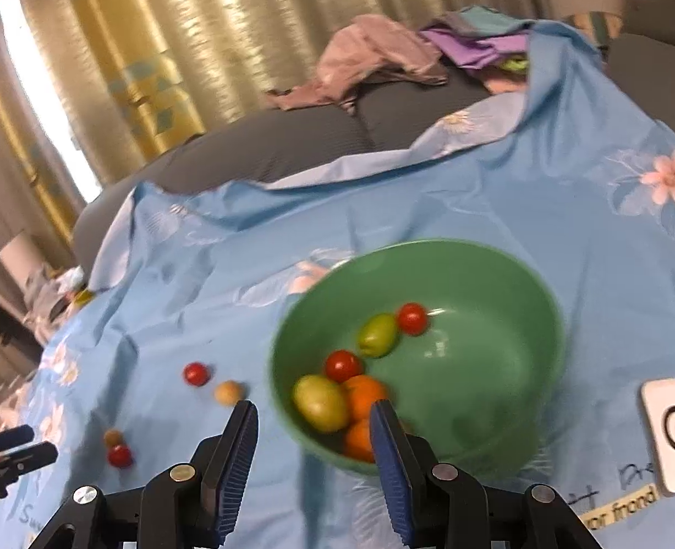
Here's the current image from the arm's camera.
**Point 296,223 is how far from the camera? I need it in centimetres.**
58.6 centimetres.

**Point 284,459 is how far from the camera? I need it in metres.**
0.207 metres.

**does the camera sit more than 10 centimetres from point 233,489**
No.

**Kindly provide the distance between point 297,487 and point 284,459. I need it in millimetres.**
27 millimetres.

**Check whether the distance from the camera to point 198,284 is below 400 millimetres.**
No.

